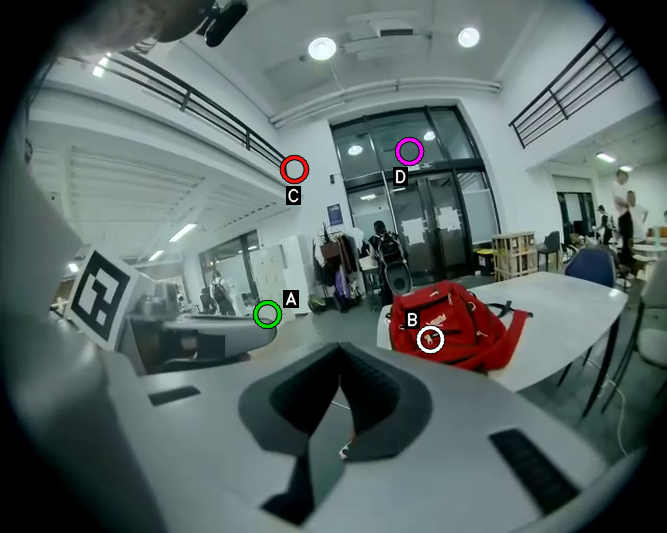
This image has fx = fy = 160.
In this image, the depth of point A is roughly 11 ft.
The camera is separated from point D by 10 ft.
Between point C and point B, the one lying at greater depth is point C.
